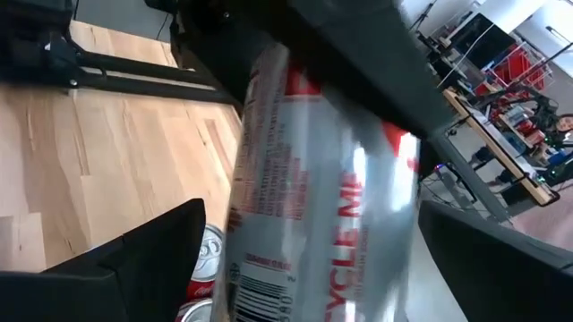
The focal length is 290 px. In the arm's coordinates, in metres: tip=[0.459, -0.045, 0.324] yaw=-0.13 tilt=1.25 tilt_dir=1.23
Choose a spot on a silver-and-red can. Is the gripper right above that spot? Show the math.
Silver-and-red can: pixel (201, 305)
Going straight down, the gripper lands at: (320, 210)
Error right in the picture ≈ 0.007 m, ignoring height (the point only appears left of the landing spot because of the viewpoint)
Error up in the picture ≈ 0.019 m, ignoring height (the point only appears below the landing spot because of the viewpoint)
Picture right, in the arm's axes = (cos(yaw), sin(yaw)) = (cos(-0.13), sin(-0.13)) = (0.992, -0.130)
Picture up, in the arm's axes = (-sin(yaw), cos(yaw)) = (0.130, 0.992)
Move = error right × picture right + error up × picture up = 0.007 × (0.992, -0.130) + 0.019 × (0.130, 0.992) = (0.009, 0.018) m
Target = tip + move = (0.459, -0.045) + (0.009, 0.018) = (0.468, -0.027) m
Length of the move = √(0.009² + 0.018²) = 0.02012 m
Lined up (within 0.02 m)? 0.02012 ≥ 0.02, so no
